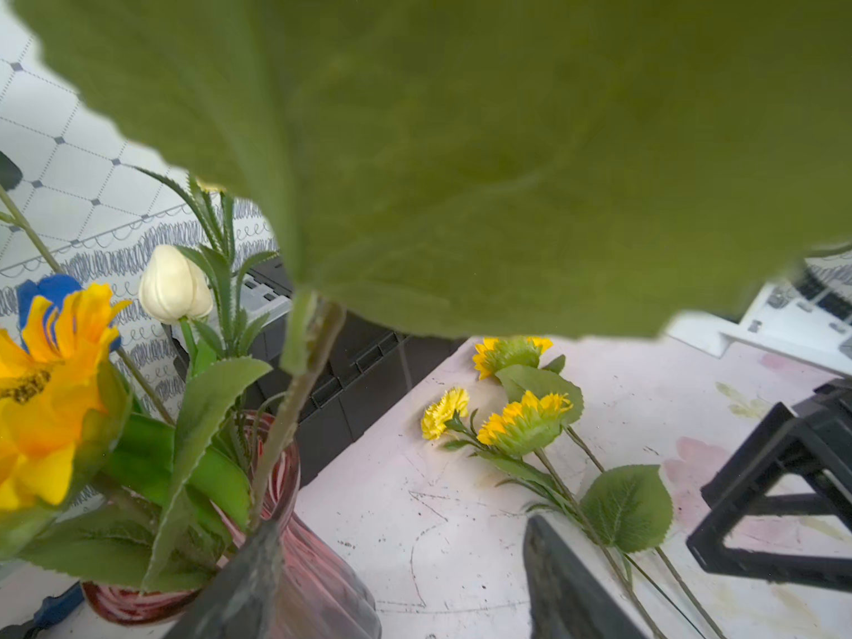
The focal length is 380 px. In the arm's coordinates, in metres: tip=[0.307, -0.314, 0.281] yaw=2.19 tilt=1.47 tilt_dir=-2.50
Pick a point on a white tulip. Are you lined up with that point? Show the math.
White tulip: at (175, 284)
Spot straight below the gripper: below the image
Offset right in the image ≈ -0.124 m
Offset up in the image ≈ 0.135 m
Image right, in the arm's axes = (cos(yaw), sin(yaw)) = (cos(2.19), sin(2.19)) = (-0.580, 0.814)
Image up, in the arm's axes = (-sin(yaw), cos(yaw)) = (-0.814, -0.580)
Move = offset right × image right + offset up × image up = -0.124 × (-0.580, 0.814) + 0.135 × (-0.814, -0.580) = (-0.038, -0.179) m
Target = tip + move = (0.307, -0.314) + (-0.038, -0.179) = (0.269, -0.493) m
Distance to move = √((-0.038)² + (-0.179)²) = 0.183 m
Lined up (within 0.02 m)? 0.183 ≥ 0.02, so no
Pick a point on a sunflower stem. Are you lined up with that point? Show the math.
Sunflower stem: at (291, 418)
Spot straight below the gripper: below the image
Offset right in the image ≈ -0.020 m
Offset up in the image ≈ 0.011 m
Image right, in the arm's axes = (cos(yaw), sin(yaw)) = (cos(2.19), sin(2.19)) = (-0.580, 0.814)
Image up, in the arm's axes = (-sin(yaw), cos(yaw)) = (-0.814, -0.580)
Move = offset right × image right + offset up × image up = -0.020 × (-0.580, 0.814) + 0.011 × (-0.814, -0.580) = (0.003, -0.023) m
Target = tip + move = (0.307, -0.314) + (0.003, -0.023) = (0.310, -0.337) m
Distance to move = √(0.003² + (-0.023)²) = 0.023 m
Lined up (within 0.02 m)? 0.023 ≥ 0.02, so no
